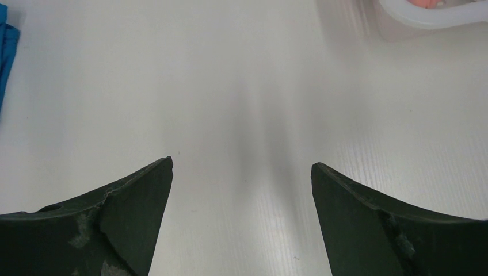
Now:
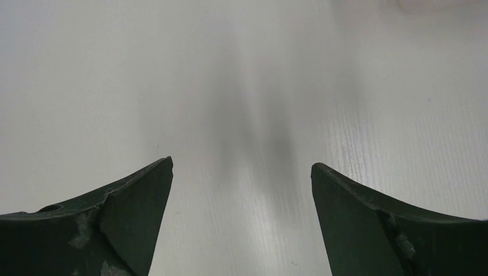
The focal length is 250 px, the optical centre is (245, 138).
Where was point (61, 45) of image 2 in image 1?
[105, 70]
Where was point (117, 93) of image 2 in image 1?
[147, 108]
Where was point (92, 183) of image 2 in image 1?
hidden
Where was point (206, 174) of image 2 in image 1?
[219, 176]
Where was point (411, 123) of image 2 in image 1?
[396, 131]
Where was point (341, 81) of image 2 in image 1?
[335, 96]
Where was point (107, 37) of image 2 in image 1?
[141, 63]
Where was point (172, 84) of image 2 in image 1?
[193, 100]
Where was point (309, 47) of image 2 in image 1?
[307, 69]
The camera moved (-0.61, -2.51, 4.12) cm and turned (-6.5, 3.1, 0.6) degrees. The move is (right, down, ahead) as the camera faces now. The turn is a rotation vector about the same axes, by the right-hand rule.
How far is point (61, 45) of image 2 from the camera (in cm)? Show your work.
Match in image 1: (105, 70)
Lens distortion: small
Without the rotation = (105, 70) rotated by (6.5, -3.1, -0.6) degrees = (80, 37)
Shift in x = 80 − 61 = 19 px
Pixels from centre = 80 − 245 = -165 px
Depth = (focal length × move right − pixels from centre × move ahead) / shift = (250 × (-0.61) − (-165) × 4.12) / 19 = (-152.5 − (-679.8)) / 19 = 527.3 / 19 = 27.8 cm
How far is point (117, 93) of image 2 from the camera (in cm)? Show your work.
Match in image 1: (147, 108)
Lens distortion: small
Without the rotation = (147, 108) rotated by (6.5, -3.1, -0.6) degrees = (128, 79)
Shift in y = 79 − 93 = -14 px
Pixels from centre = 79 − 138 = -59 px
Depth = (focal length × move down − pixels from centre × move ahead) / shift = (250 × (-2.51) − (-59) × 4.12) / (-14) = (-627.5 − (-243.08)) / (-14) = -384.42 / (-14) = 27.5 cm
